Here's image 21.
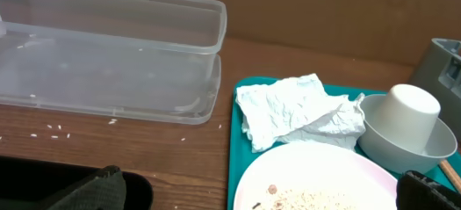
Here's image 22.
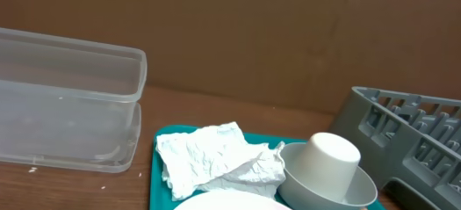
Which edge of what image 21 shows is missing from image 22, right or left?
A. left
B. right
A.
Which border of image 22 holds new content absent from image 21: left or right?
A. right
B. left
A.
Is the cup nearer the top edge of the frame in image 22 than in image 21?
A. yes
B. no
B.
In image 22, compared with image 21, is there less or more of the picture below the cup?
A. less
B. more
A.
